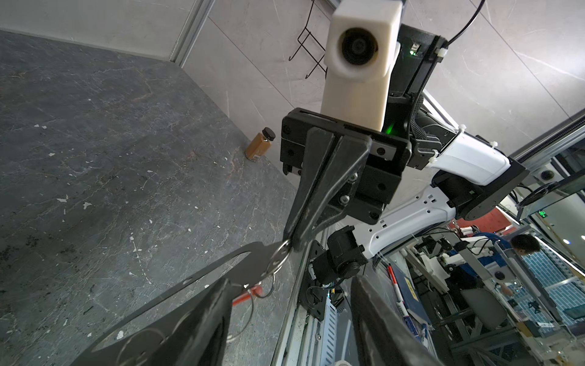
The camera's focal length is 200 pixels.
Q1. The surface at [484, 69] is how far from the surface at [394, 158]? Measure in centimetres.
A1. 65.9

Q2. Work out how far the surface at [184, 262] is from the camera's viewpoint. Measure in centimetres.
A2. 32.7

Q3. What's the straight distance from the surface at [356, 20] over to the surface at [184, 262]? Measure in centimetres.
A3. 36.7

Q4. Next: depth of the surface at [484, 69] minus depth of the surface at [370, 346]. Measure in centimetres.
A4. 48.4

